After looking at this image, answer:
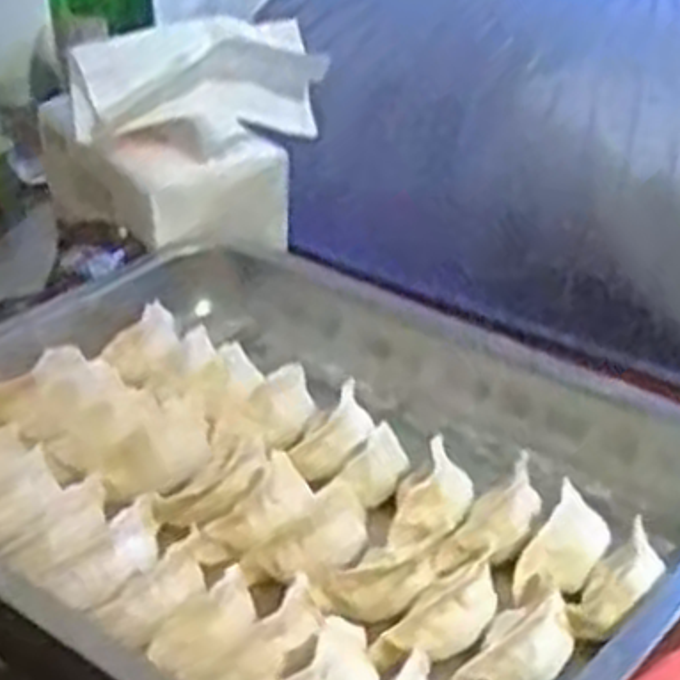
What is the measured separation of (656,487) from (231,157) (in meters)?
0.304

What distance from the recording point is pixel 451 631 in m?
0.478

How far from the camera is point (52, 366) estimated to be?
61.2cm

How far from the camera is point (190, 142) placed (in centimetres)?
71.2

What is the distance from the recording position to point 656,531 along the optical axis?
1.821 feet

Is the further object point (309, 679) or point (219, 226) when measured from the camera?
point (219, 226)

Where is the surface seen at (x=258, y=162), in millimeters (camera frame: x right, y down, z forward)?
(-47, -103, 718)

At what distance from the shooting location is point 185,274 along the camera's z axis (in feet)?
2.304

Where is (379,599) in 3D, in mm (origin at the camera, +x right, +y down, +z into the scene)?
(15, 102, 489)

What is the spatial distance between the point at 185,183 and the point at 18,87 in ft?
0.798

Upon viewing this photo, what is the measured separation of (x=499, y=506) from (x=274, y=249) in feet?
0.869

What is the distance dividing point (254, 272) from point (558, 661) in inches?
12.88

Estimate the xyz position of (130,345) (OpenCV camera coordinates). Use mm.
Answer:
(-107, 3, 639)

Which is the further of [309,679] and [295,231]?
[295,231]

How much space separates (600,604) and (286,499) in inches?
5.47

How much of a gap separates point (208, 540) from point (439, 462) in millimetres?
107

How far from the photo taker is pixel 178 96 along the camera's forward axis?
711mm

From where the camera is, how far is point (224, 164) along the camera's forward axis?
27.97 inches

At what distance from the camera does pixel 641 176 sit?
24.39 inches

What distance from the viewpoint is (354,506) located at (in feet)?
1.723
